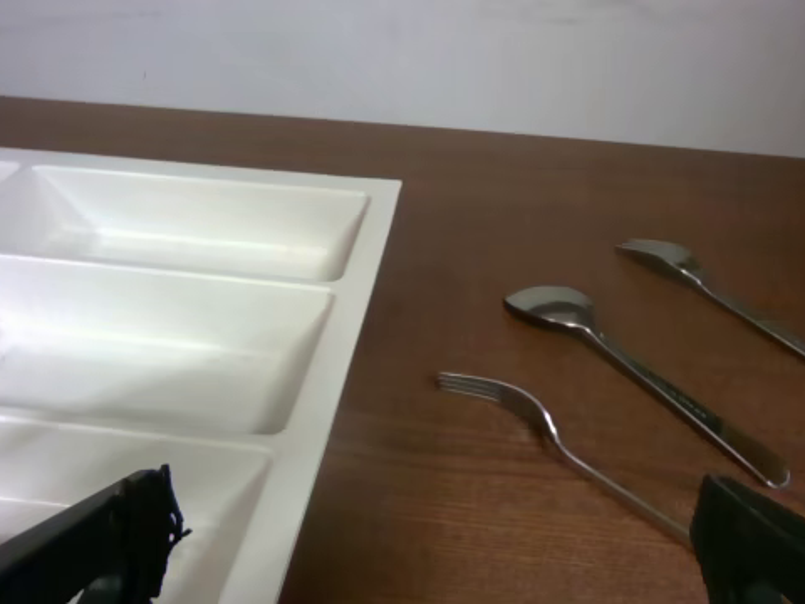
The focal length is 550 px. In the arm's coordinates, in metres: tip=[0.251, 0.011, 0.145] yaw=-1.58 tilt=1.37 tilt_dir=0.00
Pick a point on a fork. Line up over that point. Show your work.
Fork: at (488, 388)
Going straight down, the gripper lands: below the picture
Offset right in the picture ≈ 0.029 m
Offset up in the picture ≈ 0.165 m
Picture right, in the arm's axes = (cos(yaw), sin(yaw)) = (cos(-1.58), sin(-1.58)) = (-0.009, -1.000)
Picture up, in the arm's axes = (-sin(yaw), cos(yaw)) = (1.000, -0.009)
Move = offset right × picture right + offset up × picture up = 0.029 × (-0.009, -1.000) + 0.165 × (1.000, -0.009) = (0.165, -0.030) m
Target = tip + move = (0.251, 0.011) + (0.165, -0.030) = (0.416, -0.019) m
Length of the move = √(0.165² + (-0.030)²) = 0.168 m
Lined up before moving (within 0.02 m)? 0.168 ≥ 0.02, so no
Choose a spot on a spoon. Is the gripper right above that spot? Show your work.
Spoon: at (552, 307)
Going straight down, the gripper lands: below the picture
Offset right in the picture ≈ 0.075 m
Offset up in the picture ≈ 0.226 m
Picture right, in the arm's axes = (cos(yaw), sin(yaw)) = (cos(-1.58), sin(-1.58)) = (-0.009, -1.000)
Picture up, in the arm's axes = (-sin(yaw), cos(yaw)) = (1.000, -0.009)
Move = offset right × picture right + offset up × picture up = 0.075 × (-0.009, -1.000) + 0.226 × (1.000, -0.009) = (0.225, -0.077) m
Target = tip + move = (0.251, 0.011) + (0.225, -0.077) = (0.476, -0.066) m
Length of the move = √(0.225² + (-0.077)²) = 0.238 m
Lined up (within 0.02 m)? 0.238 ≥ 0.02, so no
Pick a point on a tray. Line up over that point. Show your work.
Tray: at (135, 299)
Going straight down, the gripper lands: below the picture
Offset right in the picture ≈ -0.173 m
Offset up in the picture ≈ 0.192 m
Picture right, in the arm's axes = (cos(yaw), sin(yaw)) = (cos(-1.58), sin(-1.58)) = (-0.009, -1.000)
Picture up, in the arm's axes = (-sin(yaw), cos(yaw)) = (1.000, -0.009)
Move = offset right × picture right + offset up × picture up = -0.173 × (-0.009, -1.000) + 0.192 × (1.000, -0.009) = (0.194, 0.171) m
Target = tip + move = (0.251, 0.011) + (0.194, 0.171) = (0.445, 0.182) m
Length of the move = √(0.194² + 0.171²) = 0.259 m
Lined up before moving (within 0.02 m)? 0.259 ≥ 0.02, so no
